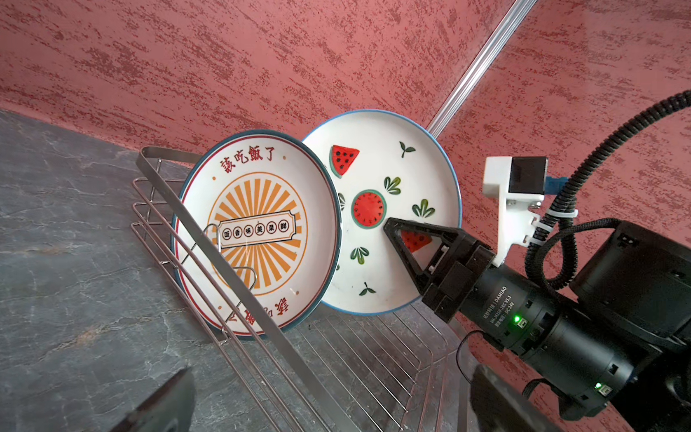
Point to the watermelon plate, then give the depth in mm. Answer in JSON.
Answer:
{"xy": [368, 170], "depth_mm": 313}

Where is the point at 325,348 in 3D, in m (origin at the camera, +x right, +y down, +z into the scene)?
(-0.029, 0.174, 0.383)

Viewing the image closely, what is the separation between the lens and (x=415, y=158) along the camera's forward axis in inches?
11.63

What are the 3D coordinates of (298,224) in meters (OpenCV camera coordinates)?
(-0.050, 0.009, 0.288)

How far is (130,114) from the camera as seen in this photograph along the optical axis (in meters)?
0.46

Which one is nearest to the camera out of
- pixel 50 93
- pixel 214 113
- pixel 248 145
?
pixel 248 145

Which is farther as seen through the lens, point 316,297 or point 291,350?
point 316,297

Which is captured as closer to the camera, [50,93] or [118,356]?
[118,356]

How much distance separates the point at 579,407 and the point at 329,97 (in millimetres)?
623

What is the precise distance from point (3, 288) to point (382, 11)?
0.70 metres

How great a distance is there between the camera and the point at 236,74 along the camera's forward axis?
0.52 m

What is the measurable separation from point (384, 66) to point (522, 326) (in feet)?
2.05

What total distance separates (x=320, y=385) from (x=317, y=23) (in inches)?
22.67

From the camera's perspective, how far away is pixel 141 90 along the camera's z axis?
1.479ft

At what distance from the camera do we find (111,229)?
1.045 ft

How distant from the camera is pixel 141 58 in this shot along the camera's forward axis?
0.43 metres

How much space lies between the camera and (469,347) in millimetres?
749

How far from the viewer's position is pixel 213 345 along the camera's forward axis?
286 millimetres
